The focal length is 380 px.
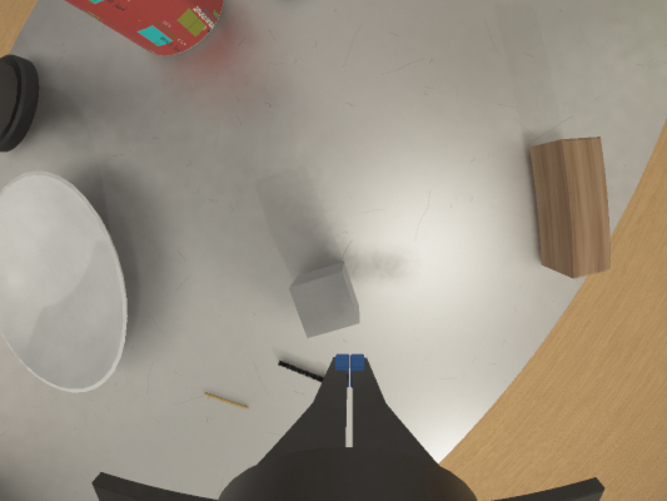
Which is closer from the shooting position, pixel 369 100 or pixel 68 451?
pixel 369 100

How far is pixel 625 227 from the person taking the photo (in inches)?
36.51

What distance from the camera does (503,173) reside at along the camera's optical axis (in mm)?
227

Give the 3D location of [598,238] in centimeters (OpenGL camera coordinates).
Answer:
(15.6, 0.6, -18.4)

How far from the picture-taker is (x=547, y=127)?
0.720 feet

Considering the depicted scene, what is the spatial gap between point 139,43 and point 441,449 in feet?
1.199

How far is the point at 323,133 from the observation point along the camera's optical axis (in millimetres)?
231

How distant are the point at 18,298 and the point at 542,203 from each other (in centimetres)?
42.6

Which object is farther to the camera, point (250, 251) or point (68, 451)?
point (68, 451)

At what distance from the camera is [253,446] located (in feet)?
0.890

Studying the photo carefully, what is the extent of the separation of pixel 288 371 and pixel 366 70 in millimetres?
211

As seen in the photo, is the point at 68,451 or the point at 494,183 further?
the point at 68,451

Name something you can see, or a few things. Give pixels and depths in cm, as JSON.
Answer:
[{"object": "bowl", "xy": [54, 282], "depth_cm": 25.9}, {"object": "cube", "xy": [325, 299], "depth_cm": 21.4}, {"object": "bolt", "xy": [300, 371], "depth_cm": 25.1}, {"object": "block", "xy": [572, 206], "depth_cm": 18.2}]

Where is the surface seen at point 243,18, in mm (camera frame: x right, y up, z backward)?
(-64, 160, -222)

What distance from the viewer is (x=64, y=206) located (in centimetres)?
23.9

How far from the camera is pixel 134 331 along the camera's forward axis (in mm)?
263

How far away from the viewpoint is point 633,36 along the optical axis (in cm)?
20.0

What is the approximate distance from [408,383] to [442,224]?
0.114 m
